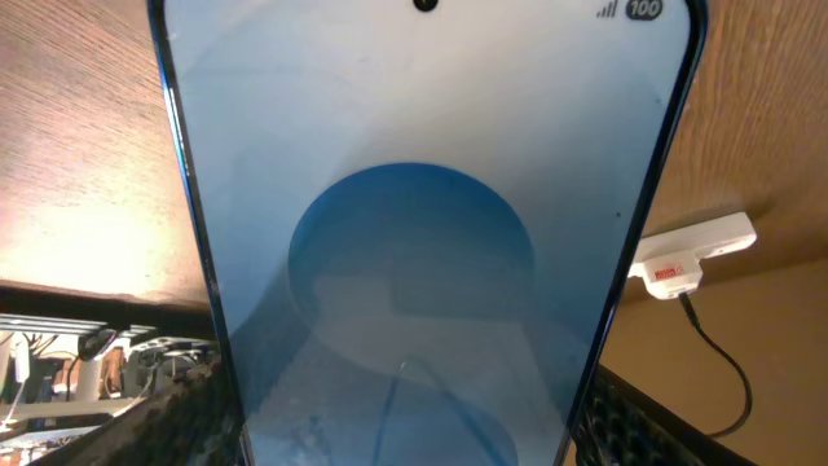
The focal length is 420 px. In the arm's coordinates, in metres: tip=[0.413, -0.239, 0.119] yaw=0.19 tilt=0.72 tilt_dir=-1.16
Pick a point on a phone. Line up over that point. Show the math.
Phone: at (421, 137)
Going straight down, the gripper lands at: (410, 382)
Error right in the picture ≈ 0.007 m
Error up in the picture ≈ 0.048 m
Picture right, in the arm's axes = (cos(yaw), sin(yaw)) = (cos(0.19), sin(0.19)) = (0.982, 0.189)
Picture up, in the arm's axes = (-sin(yaw), cos(yaw)) = (-0.189, 0.982)
Move = error right × picture right + error up × picture up = 0.007 × (0.982, 0.189) + 0.048 × (-0.189, 0.982) = (-0.002, 0.048) m
Target = tip + move = (0.413, -0.239) + (-0.002, 0.048) = (0.411, -0.191) m
Distance to move = √((-0.002)² + 0.048²) = 0.048 m
Lined up before moving (within 0.02 m)? 0.048 ≥ 0.02, so no
